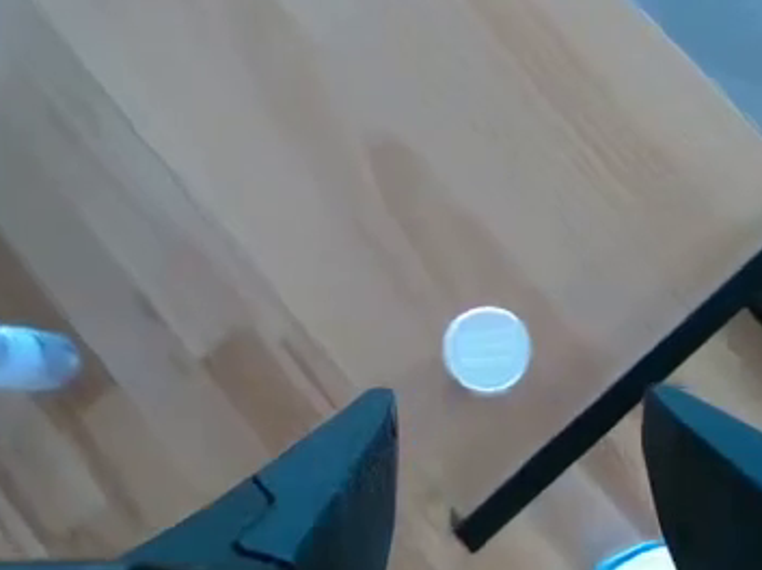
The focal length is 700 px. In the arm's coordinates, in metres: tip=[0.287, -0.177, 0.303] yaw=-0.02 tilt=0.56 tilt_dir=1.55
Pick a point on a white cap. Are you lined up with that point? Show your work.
White cap: pixel (486, 346)
Spot straight below the gripper: (493, 426)
Gap right in the picture ≈ -0.004 m
Gap up in the picture ≈ 0.023 m
Picture right, in the arm's axes = (cos(yaw), sin(yaw)) = (cos(-0.02), sin(-0.02)) = (1.000, -0.020)
Picture up, in the arm's axes = (-sin(yaw), cos(yaw)) = (0.020, 1.000)
Move = gap right × picture right + gap up × picture up = -0.004 × (1.000, -0.020) + 0.023 × (0.020, 1.000) = (-0.004, 0.023) m
Target = tip + move = (0.287, -0.177) + (-0.004, 0.023) = (0.283, -0.154) m
Distance to move = √((-0.004)² + 0.023²) = 0.023 m
Lined up (within 0.02 m)? 0.023 ≥ 0.02, so no
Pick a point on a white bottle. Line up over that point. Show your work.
White bottle: pixel (11, 357)
Spot straight below the gripper: (493, 426)
Gap right in the picture ≈ -0.244 m
Gap up in the picture ≈ 0.034 m
Picture right, in the arm's axes = (cos(yaw), sin(yaw)) = (cos(-0.02), sin(-0.02)) = (1.000, -0.020)
Picture up, in the arm's axes = (-sin(yaw), cos(yaw)) = (0.020, 1.000)
Move = gap right × picture right + gap up × picture up = -0.244 × (1.000, -0.020) + 0.034 × (0.020, 1.000) = (-0.243, 0.039) m
Target = tip + move = (0.287, -0.177) + (-0.243, 0.039) = (0.044, -0.138) m
Distance to move = √((-0.243)² + 0.039²) = 0.246 m
Lined up to begin with (within 0.02 m)? 0.246 ≥ 0.02, so no
